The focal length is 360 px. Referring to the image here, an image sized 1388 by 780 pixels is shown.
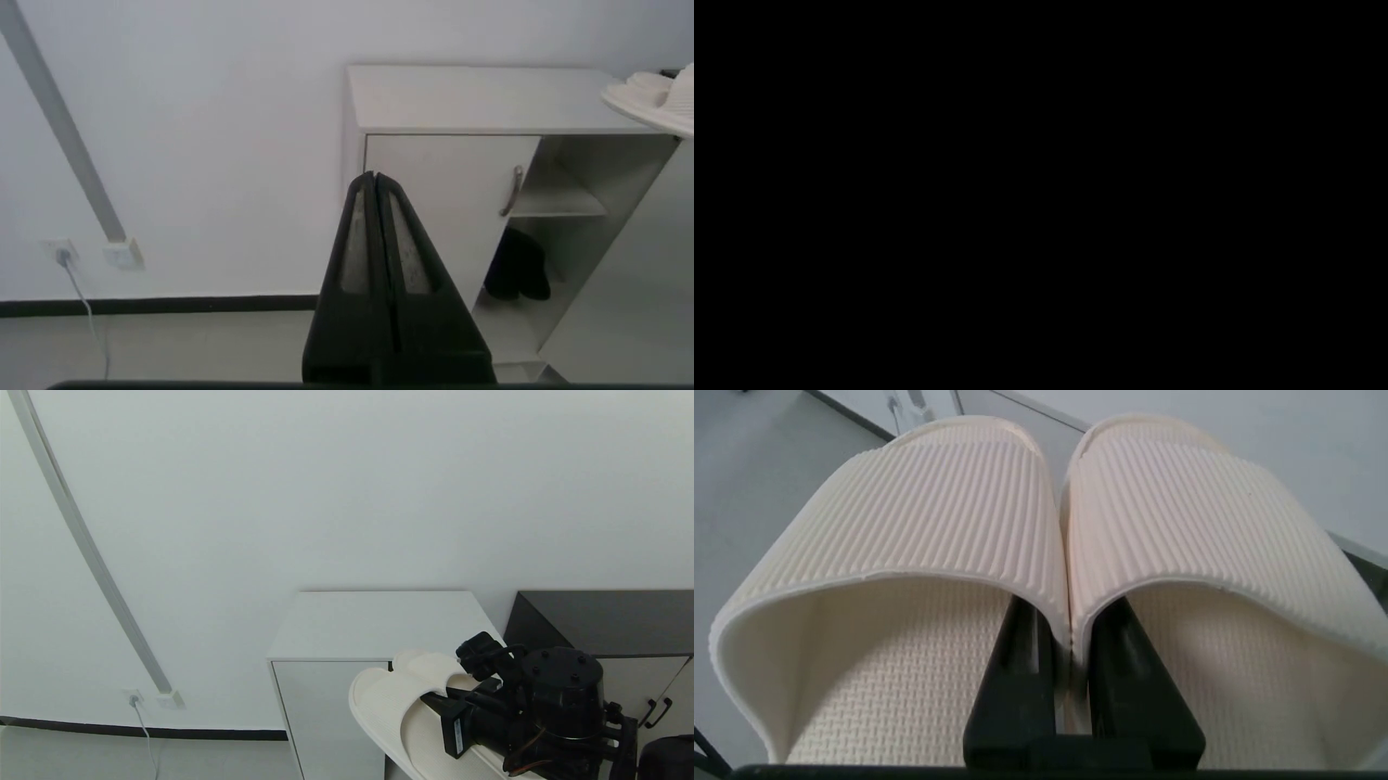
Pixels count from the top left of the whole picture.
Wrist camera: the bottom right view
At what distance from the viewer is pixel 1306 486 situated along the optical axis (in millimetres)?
301

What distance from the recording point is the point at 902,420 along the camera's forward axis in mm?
432

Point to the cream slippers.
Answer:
(943, 519)

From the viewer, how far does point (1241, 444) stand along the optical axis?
1.099 ft

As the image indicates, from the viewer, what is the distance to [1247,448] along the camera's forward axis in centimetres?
33.1
